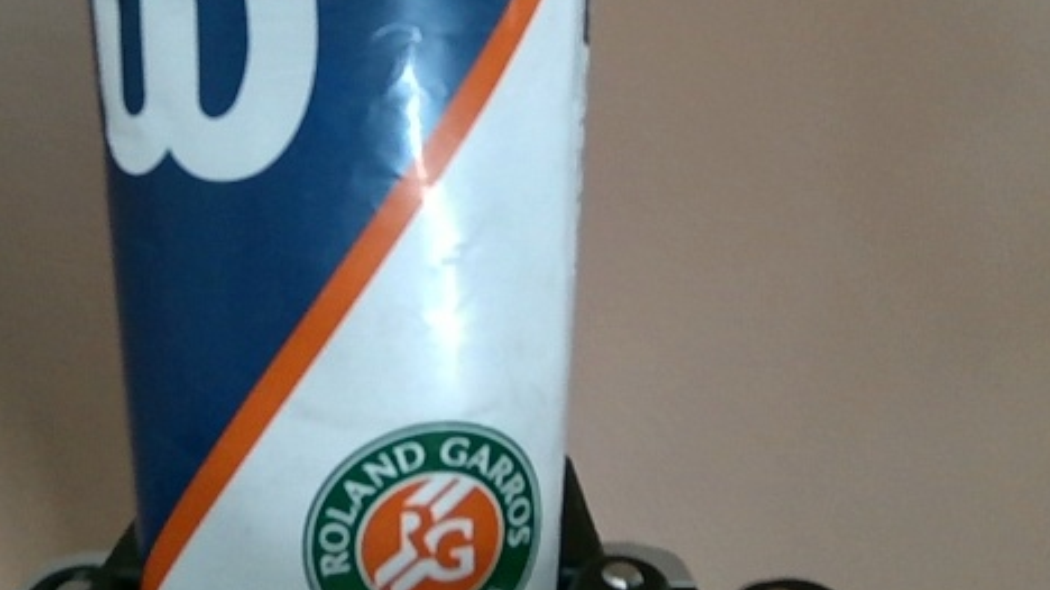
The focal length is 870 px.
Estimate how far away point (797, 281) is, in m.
0.29
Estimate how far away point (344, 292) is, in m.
0.09
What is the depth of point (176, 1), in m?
0.09
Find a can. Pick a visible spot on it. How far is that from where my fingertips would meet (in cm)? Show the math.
Where the fingertips would meet: at (371, 505), depth ≈ 16.4 cm
Can: at (346, 189), depth ≈ 8.8 cm
Forward = object depth − fingertip depth = 8.8 − 16.4 = -7.6 cm
Right of the fingertips ≈ 0.2 cm
Down from the fingertips ≈ -6.0 cm
Total distance = √(forward² + right² + down²) = √((-7.6)² + 0.2² + (-6.0)²) = 9.7 cm
